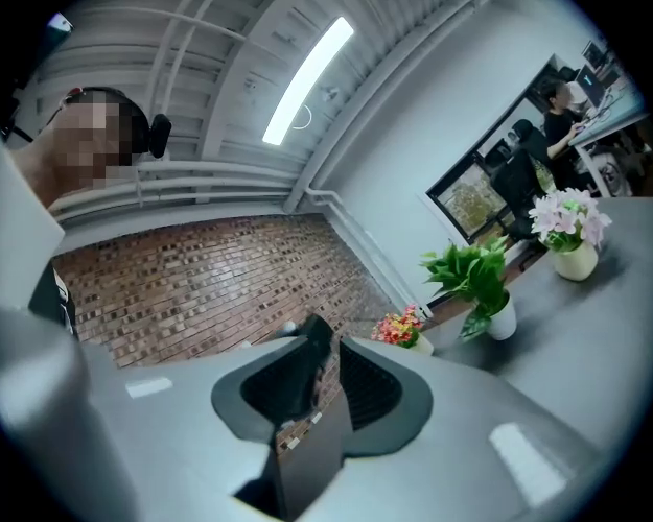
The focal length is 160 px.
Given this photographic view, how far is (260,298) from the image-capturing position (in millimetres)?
1283

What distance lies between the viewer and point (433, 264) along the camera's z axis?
1.155 feet

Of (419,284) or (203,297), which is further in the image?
(419,284)

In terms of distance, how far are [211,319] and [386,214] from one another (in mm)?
2346

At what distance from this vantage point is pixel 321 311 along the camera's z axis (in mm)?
1572

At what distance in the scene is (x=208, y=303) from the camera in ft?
3.272

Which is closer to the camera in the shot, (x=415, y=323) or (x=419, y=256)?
(x=415, y=323)

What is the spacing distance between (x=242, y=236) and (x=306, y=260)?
0.772m

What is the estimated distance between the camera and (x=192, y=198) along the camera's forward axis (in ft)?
4.623

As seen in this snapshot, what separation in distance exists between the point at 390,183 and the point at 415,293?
1632 millimetres

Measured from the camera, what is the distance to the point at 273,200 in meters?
2.211

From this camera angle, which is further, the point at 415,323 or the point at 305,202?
the point at 305,202

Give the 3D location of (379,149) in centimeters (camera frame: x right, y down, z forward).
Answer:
(78.1, -162.0, 197.4)

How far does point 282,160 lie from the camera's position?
6.662ft

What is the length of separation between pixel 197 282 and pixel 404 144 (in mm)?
2840

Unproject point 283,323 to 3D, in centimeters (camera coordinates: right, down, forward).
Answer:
(-36.3, 53.0, 127.2)

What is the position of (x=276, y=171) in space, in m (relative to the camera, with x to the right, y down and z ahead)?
(-0.595, -1.069, 1.698)

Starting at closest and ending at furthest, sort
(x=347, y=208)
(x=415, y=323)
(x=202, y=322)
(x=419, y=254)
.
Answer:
(x=415, y=323)
(x=202, y=322)
(x=419, y=254)
(x=347, y=208)

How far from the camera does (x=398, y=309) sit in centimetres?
241.7

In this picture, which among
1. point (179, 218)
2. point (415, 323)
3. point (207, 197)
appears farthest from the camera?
point (207, 197)

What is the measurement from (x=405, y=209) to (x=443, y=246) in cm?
71.1

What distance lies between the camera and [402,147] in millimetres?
1800

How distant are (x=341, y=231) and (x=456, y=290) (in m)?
2.464
